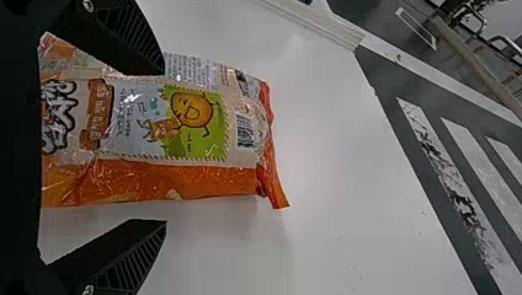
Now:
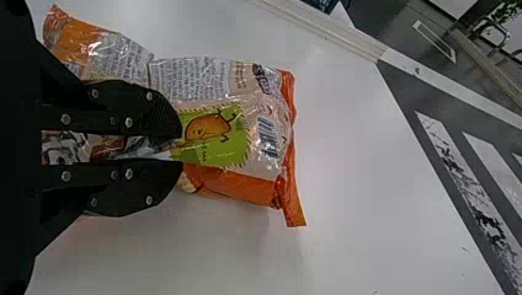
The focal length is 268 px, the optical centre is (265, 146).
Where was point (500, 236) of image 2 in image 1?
[471, 213]
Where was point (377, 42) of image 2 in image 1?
[357, 30]
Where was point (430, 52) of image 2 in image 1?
[412, 39]
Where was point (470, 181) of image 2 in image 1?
[446, 163]
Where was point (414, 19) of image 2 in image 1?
[396, 6]
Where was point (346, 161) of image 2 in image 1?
[323, 140]
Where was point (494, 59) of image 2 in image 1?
[472, 46]
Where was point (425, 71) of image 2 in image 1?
[406, 58]
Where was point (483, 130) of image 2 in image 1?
[459, 115]
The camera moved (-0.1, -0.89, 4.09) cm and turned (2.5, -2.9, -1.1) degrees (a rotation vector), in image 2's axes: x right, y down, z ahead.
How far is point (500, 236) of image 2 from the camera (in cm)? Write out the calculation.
Match in image 1: (471, 213)
Lens distortion: small
Without the rotation = (471, 213) rotated by (-2.5, 2.9, 1.1) degrees = (495, 233)
Disparity in x = 495 - 500 = -5 px, too small to triangulate
Estimated depth ≈ 190.8 cm
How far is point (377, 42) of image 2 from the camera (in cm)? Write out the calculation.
Match in image 1: (357, 30)
Lens distortion: small
Without the rotation = (357, 30) rotated by (-2.5, 2.9, 1.1) degrees = (373, 43)
Disparity in x = 373 - 377 = -4 px, too small to triangulate
Estimated depth ≈ 60.3 cm
